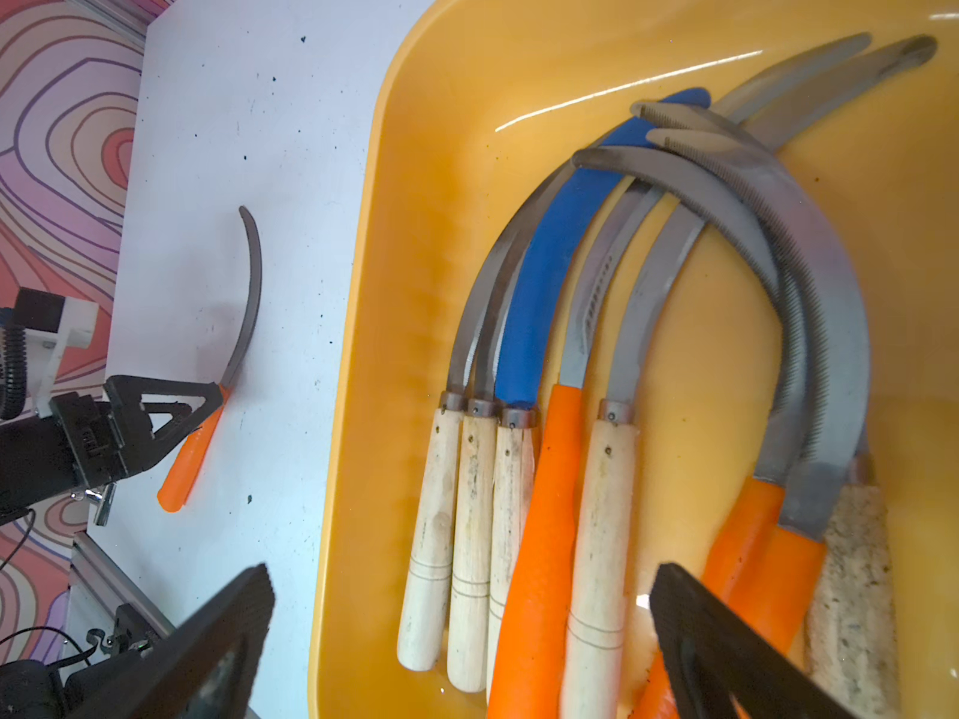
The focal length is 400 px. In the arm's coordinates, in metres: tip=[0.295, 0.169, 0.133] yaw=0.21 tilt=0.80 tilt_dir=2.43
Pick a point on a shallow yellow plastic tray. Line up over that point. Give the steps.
Shallow yellow plastic tray: at (925, 168)
Where the gripper would land: (585, 515)
Gap right in the picture ≈ 0.122 m
Gap up in the picture ≈ 0.121 m
Picture right, in the arm's axes = (cos(yaw), sin(yaw)) = (cos(0.21), sin(0.21)) = (0.978, 0.208)
Picture up, in the arm's axes = (-sin(yaw), cos(yaw)) = (-0.208, 0.978)
Move = gap right × picture right + gap up × picture up = 0.122 × (0.978, 0.208) + 0.121 × (-0.208, 0.978) = (0.094, 0.144) m
Goal = tip + move = (0.295, 0.169) + (0.094, 0.144) = (0.389, 0.313) m
Distance to move = √(0.094² + 0.144²) = 0.172 m
Already lined up (within 0.02 m)? 0.172 ≥ 0.02, so no
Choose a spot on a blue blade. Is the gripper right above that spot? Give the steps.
Blue blade: at (574, 208)
Where the gripper would land: (585, 515)
Gap right in the picture ≈ -0.002 m
Gap up in the picture ≈ 0.138 m
Picture right, in the arm's axes = (cos(yaw), sin(yaw)) = (cos(0.21), sin(0.21)) = (0.978, 0.208)
Picture up, in the arm's axes = (-sin(yaw), cos(yaw)) = (-0.208, 0.978)
Move = gap right × picture right + gap up × picture up = -0.002 × (0.978, 0.208) + 0.138 × (-0.208, 0.978) = (-0.031, 0.135) m
Goal = tip + move = (0.295, 0.169) + (-0.031, 0.135) = (0.264, 0.304) m
Distance to move = √((-0.031)² + 0.135²) = 0.139 m
Lined up (within 0.02 m)? 0.139 ≥ 0.02, so no
